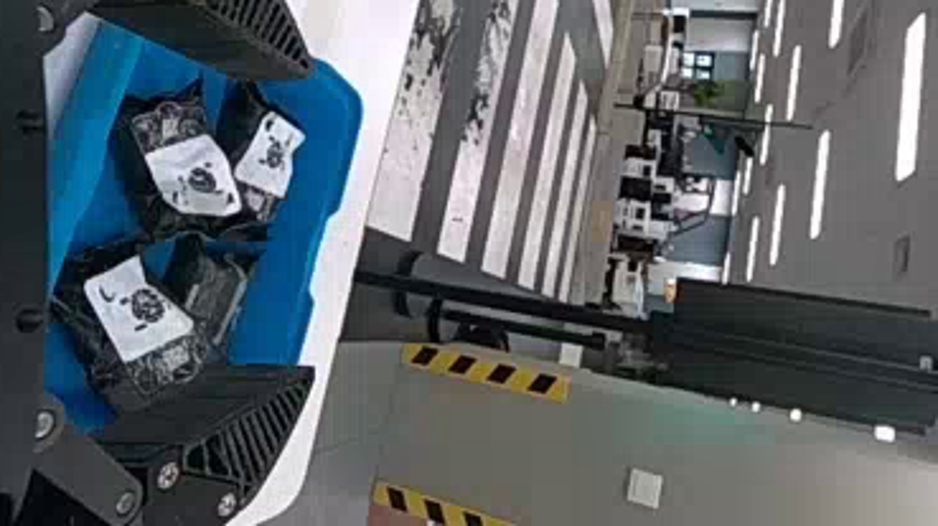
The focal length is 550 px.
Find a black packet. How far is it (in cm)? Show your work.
Location: (169, 156)
Opposite edges: (150, 100), (195, 230)
Span in pixels = √((195 − 150)² + (230 − 100)²) = 138 px
Real span ≈ 9.8 cm
Depth = focal length × real span / span in pixels = 550 × 9.8 / 138 = 39.1 cm
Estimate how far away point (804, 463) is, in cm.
209.4
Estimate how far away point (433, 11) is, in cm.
242.5
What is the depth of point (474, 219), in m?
3.280
